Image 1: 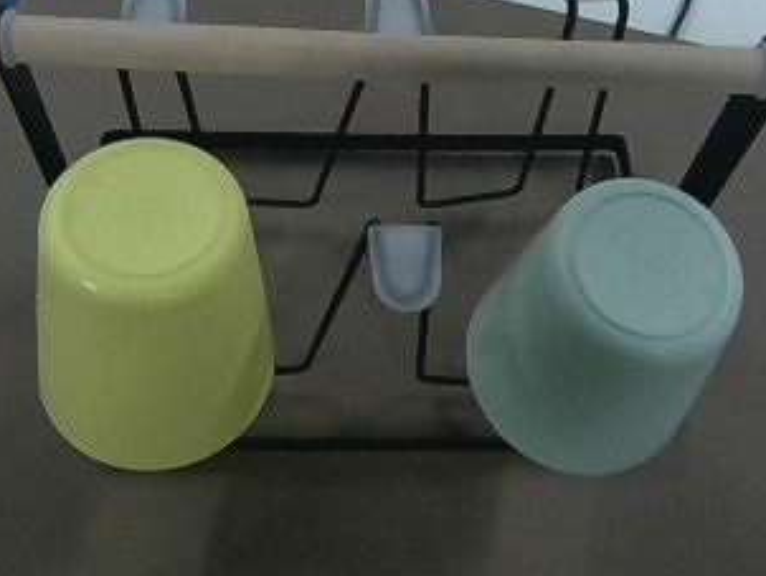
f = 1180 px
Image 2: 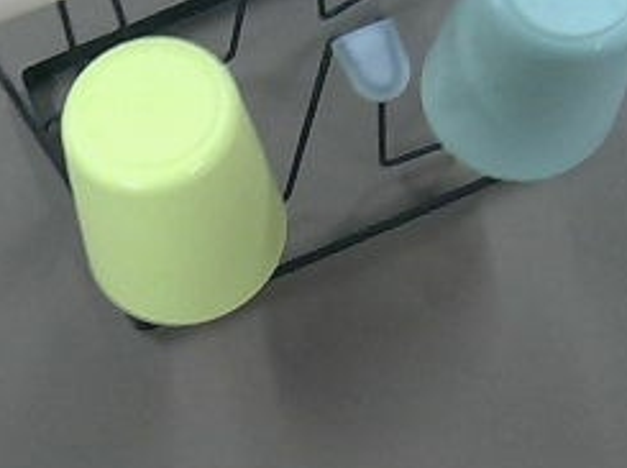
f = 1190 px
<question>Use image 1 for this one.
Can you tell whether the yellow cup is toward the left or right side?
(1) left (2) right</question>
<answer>(1) left</answer>
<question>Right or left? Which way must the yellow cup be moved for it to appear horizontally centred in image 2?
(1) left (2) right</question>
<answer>(2) right</answer>
